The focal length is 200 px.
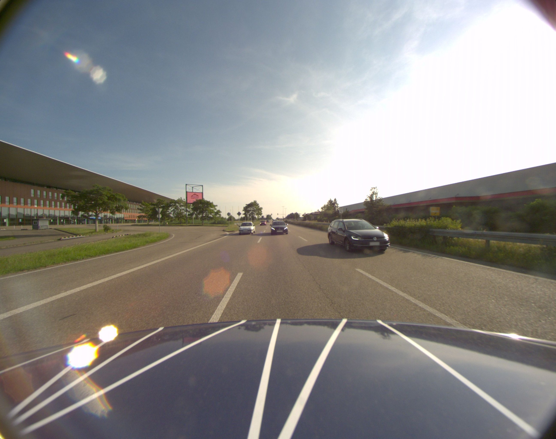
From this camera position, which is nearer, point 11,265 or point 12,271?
point 12,271

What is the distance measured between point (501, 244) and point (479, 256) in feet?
2.39

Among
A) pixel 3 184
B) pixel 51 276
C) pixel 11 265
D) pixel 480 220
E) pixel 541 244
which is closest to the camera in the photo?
pixel 541 244

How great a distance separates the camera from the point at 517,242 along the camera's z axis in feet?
20.1

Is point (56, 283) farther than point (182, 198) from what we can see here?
No

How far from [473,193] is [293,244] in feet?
148

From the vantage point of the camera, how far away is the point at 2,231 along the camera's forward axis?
4093 centimetres

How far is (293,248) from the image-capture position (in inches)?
448

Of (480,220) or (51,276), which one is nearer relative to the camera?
(51,276)

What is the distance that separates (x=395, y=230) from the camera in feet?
39.0

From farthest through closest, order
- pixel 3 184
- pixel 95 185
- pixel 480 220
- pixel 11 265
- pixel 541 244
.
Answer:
pixel 3 184
pixel 95 185
pixel 480 220
pixel 11 265
pixel 541 244

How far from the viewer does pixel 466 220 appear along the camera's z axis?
29.2 metres

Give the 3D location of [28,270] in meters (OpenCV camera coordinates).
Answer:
(-9.43, 1.85, 7.34)

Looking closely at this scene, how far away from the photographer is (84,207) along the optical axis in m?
35.6

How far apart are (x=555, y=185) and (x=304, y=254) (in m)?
41.3

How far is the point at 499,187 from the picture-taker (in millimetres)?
33584

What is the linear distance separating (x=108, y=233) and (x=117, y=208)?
486 inches

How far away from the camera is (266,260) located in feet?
26.6

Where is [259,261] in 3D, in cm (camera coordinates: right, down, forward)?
(-79, 163, 794)

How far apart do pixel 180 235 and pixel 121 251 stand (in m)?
12.8

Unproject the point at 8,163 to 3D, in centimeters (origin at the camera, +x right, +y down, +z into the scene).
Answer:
(-8293, -1783, 5991)

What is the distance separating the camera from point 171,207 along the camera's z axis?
7622 cm

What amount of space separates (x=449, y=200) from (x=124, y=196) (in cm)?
6543
